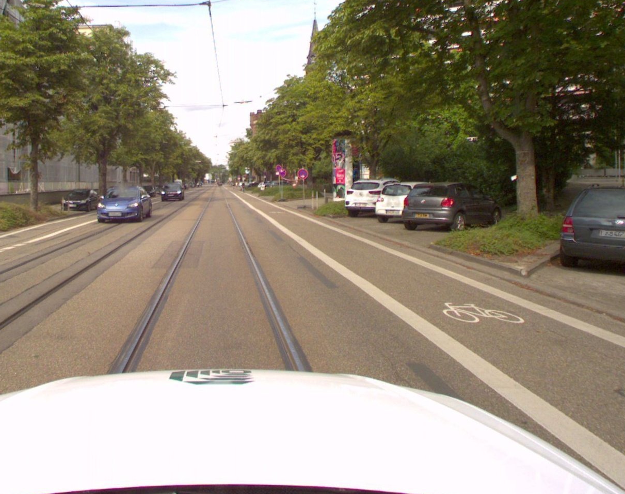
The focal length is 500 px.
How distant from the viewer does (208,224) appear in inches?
714

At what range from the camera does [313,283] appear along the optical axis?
7753mm

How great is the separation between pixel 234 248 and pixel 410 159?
23.7 metres

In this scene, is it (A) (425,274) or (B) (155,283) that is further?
(A) (425,274)

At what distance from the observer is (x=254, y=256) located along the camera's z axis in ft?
34.3

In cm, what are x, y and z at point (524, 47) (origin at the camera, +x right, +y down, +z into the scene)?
(529, -512, 1383)

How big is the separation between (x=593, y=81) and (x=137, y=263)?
1508cm

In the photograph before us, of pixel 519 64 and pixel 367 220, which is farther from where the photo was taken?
pixel 367 220

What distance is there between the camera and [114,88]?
30.9 meters

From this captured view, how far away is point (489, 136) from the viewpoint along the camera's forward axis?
20951mm

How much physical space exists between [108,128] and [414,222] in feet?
75.7

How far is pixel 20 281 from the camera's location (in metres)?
7.22

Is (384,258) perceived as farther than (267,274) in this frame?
Yes

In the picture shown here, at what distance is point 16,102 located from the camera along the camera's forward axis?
17845mm

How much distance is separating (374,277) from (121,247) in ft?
20.3

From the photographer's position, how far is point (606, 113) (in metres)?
18.7

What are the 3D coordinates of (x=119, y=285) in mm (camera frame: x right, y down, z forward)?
(-2894, 587, 7166)

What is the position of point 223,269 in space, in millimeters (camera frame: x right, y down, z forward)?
(-1590, 396, 8668)

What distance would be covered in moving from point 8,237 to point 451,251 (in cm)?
1262

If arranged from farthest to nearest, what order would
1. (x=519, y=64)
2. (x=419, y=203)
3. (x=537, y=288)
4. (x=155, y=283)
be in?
(x=419, y=203) → (x=519, y=64) → (x=537, y=288) → (x=155, y=283)

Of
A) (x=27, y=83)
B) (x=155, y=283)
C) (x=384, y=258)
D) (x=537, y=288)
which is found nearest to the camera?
(x=155, y=283)

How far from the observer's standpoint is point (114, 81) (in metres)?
31.7

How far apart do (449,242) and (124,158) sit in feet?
128
